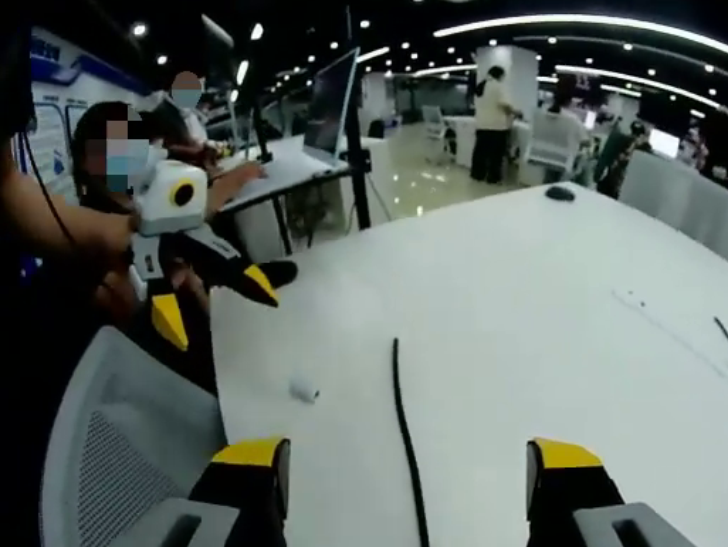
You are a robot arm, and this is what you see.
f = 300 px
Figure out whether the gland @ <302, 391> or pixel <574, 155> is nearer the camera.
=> gland @ <302, 391>
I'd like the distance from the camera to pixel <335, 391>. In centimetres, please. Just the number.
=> 31.0
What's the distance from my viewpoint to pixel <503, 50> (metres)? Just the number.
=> 4.214
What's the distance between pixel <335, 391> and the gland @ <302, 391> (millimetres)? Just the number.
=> 38
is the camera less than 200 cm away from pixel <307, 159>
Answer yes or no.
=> yes
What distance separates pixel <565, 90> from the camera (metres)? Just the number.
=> 2.437
